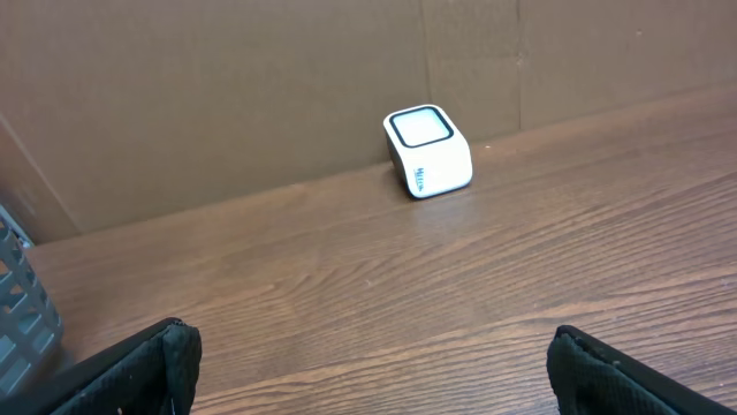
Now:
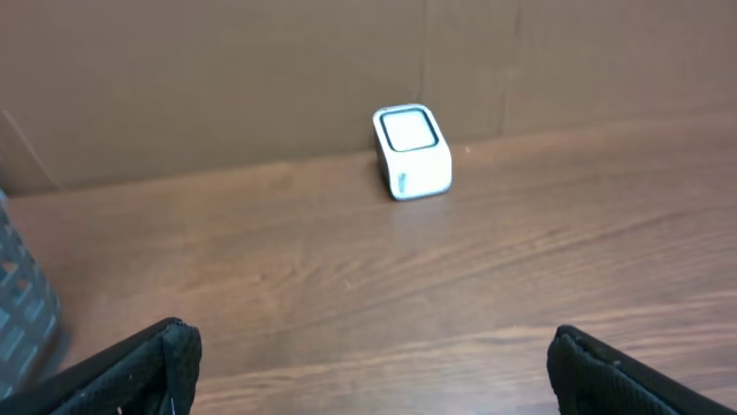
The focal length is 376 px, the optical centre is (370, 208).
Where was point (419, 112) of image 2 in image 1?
[430, 110]
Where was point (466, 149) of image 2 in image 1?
[487, 146]
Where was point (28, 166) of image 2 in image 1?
[56, 214]
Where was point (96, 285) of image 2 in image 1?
[106, 311]
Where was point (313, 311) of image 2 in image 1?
[331, 312]
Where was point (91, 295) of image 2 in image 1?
[100, 321]
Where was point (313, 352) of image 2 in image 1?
[332, 353]
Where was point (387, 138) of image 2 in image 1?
[399, 137]
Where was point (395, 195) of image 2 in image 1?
[414, 194]
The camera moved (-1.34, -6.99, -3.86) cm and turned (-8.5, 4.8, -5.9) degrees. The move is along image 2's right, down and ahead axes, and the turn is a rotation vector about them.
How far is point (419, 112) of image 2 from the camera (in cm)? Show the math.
In image 1: (430, 110)
Lens distortion: small
Without the rotation = (430, 110) rotated by (8.5, -4.8, 5.9) degrees = (413, 55)
Disparity in y = 55 − 112 = -57 px
Pixels from centre = 55 − 208 = -153 px
Depth = (focal length × move down − pixels from centre × move ahead) / disparity = (376 × (-6.99) − (-153) × (-3.86)) / (-57) = (-2628.24 − 590.58) / (-57) = -3218.82 / (-57) = 56.5 cm
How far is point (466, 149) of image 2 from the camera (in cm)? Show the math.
In image 1: (487, 146)
Lens distortion: small
Without the rotation = (487, 146) rotated by (8.5, -4.8, 5.9) degrees = (465, 100)
Disparity in y = 100 − 149 = -49 px
Pixels from centre = 100 − 208 = -108 px
Depth = (focal length × move down − pixels from centre × move ahead) / disparity = (376 × (-6.99) − (-108) × (-3.86)) / (-49) = (-2628.24 − 416.88) / (-49) = -3045.12 / (-49) = 62.1 cm
